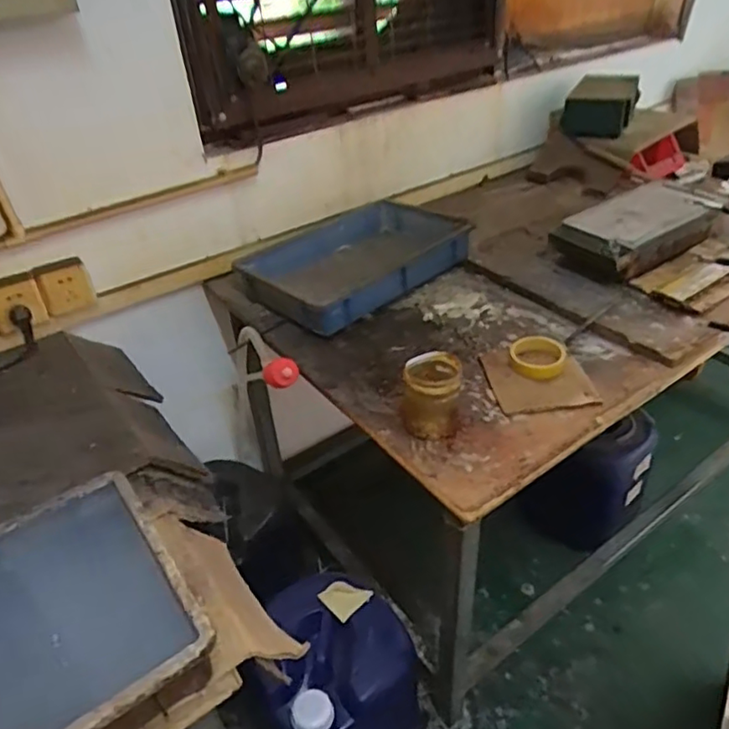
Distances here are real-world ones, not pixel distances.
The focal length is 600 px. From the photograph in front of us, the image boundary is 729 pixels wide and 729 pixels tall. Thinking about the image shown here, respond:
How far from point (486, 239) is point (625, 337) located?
0.44 m

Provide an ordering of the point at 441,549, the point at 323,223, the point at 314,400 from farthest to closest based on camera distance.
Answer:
1. the point at 314,400
2. the point at 441,549
3. the point at 323,223

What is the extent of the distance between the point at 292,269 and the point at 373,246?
0.679 ft

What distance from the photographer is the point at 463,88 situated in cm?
154.8

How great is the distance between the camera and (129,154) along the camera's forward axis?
115.5 centimetres

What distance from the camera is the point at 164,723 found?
23.43 inches

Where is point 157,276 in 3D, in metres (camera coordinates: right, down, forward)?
(-0.436, -0.184, 1.261)

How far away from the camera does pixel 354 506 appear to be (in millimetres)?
1716

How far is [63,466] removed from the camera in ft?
2.88

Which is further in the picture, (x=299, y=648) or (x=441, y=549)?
(x=441, y=549)

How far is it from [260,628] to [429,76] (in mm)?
1320

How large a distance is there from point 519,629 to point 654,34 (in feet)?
6.50

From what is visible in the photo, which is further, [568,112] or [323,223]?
[568,112]

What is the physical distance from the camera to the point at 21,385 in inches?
40.92

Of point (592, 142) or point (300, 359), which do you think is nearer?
point (300, 359)

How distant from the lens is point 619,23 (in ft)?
6.37

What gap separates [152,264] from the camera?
1.24 meters

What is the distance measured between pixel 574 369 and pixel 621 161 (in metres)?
0.89

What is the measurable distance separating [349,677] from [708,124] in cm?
220.8

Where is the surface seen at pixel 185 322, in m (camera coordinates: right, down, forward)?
(-0.406, -0.096, 1.362)

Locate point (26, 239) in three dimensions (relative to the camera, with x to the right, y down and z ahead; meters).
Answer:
(-0.591, -0.219, 1.049)

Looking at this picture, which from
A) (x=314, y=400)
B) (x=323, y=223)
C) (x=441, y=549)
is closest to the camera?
(x=323, y=223)

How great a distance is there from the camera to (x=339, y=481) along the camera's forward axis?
69.58 inches
